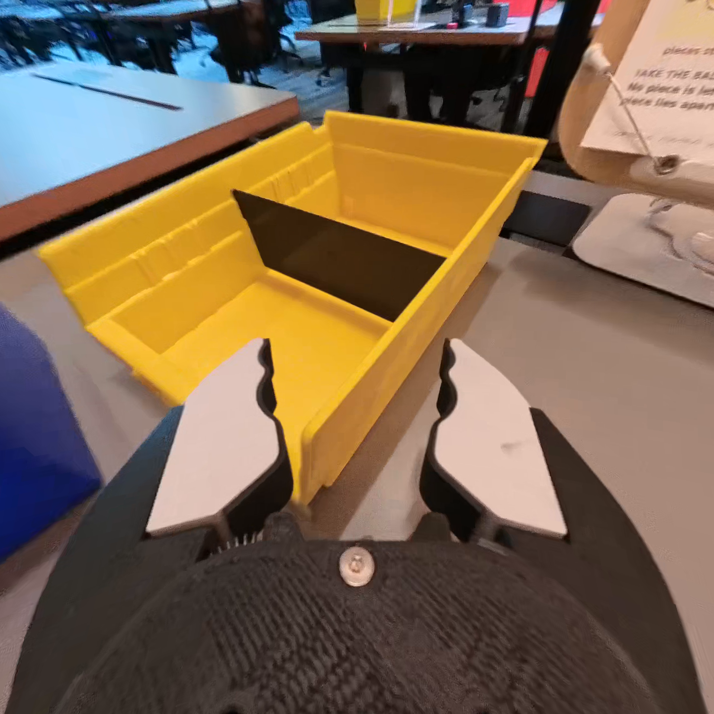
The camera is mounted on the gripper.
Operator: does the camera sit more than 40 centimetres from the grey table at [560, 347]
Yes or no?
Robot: no
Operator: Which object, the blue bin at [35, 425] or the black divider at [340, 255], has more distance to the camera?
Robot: The black divider is farther.
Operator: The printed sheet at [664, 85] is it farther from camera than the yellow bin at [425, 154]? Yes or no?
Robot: no
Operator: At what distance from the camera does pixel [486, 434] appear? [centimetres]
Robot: About 7.9 centimetres from the camera.
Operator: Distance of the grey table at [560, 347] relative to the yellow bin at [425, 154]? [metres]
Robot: Close to 0.207 metres.
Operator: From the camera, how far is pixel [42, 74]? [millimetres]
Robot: 902 millimetres, roughly.
